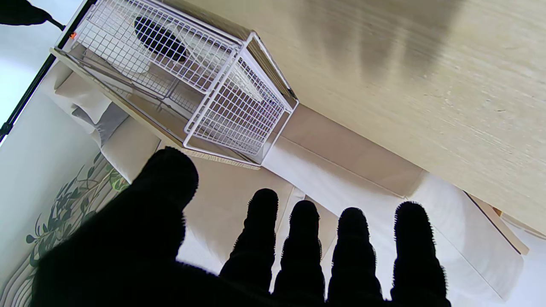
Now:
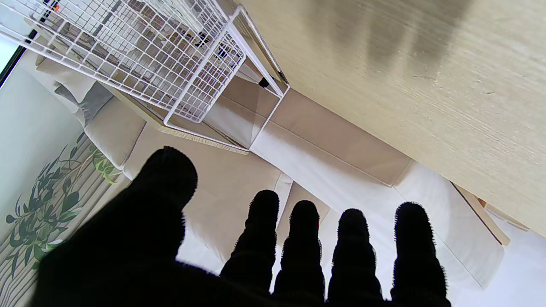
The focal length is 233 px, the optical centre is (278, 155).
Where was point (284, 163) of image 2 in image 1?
[296, 176]
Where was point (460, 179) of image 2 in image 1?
[475, 190]
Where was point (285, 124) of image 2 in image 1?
[295, 138]
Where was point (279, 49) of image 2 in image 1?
[290, 70]
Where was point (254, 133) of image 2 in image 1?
[265, 148]
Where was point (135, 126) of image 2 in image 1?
[150, 146]
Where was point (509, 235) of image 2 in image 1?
[528, 244]
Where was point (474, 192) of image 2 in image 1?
[489, 201]
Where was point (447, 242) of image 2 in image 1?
[463, 253]
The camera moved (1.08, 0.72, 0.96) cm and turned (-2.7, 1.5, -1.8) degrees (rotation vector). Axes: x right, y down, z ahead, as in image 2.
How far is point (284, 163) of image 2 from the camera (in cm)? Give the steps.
Match in image 1: (296, 176)
Lens distortion: small
Without the rotation = (296, 176) rotated by (2.7, -1.5, 1.8) degrees = (289, 165)
Disparity in x = 289 − 284 = 5 px, too small to triangulate
Estimated depth ≈ 49.6 cm
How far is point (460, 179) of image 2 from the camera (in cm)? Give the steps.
Match in image 1: (475, 190)
Lens distortion: small
Without the rotation = (475, 190) rotated by (2.7, -1.5, 1.8) degrees = (463, 184)
Disparity in y = 184 − 179 = 5 px, too small to triangulate
Estimated depth ≈ 31.0 cm
